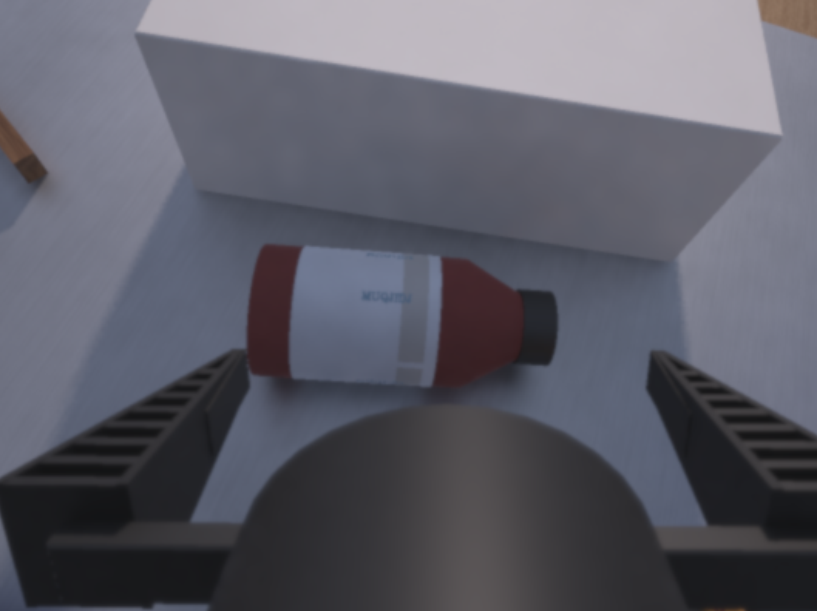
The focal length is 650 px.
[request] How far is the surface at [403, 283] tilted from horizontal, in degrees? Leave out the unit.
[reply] 7
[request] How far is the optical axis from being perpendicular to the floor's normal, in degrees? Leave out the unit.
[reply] 66
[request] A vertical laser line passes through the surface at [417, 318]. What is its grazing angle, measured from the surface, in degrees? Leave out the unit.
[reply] 68
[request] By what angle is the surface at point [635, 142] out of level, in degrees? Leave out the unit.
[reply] 90
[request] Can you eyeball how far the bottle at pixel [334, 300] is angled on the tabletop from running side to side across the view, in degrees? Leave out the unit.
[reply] 3
